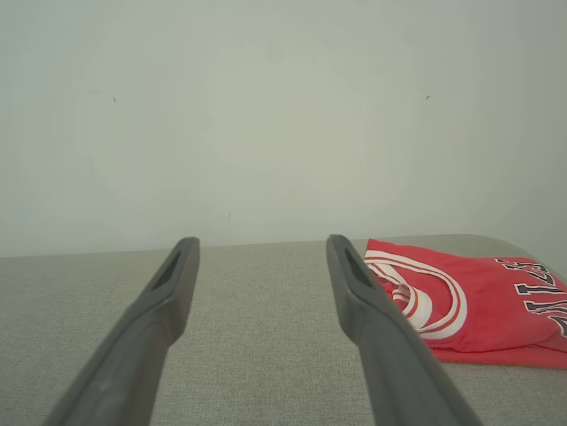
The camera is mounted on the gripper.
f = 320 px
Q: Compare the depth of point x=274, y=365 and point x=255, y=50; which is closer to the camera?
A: Point x=274, y=365.
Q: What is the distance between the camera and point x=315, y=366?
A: 10.7 inches.
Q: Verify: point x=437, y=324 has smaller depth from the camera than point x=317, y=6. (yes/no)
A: Yes.
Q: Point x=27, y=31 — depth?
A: 21.9 inches.
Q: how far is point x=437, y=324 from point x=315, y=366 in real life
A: 4.4 inches.
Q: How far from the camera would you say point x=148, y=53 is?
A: 22.1 inches.
